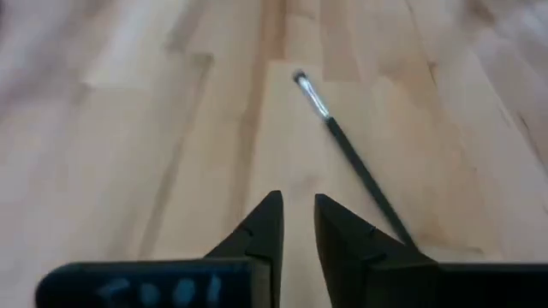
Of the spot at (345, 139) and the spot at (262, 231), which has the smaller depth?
The spot at (262, 231).
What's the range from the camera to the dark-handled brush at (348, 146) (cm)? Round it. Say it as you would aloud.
Eighteen centimetres.
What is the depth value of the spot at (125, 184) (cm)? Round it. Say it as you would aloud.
Fifteen centimetres.
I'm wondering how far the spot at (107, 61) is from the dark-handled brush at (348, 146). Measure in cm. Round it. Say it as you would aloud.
Nineteen centimetres.
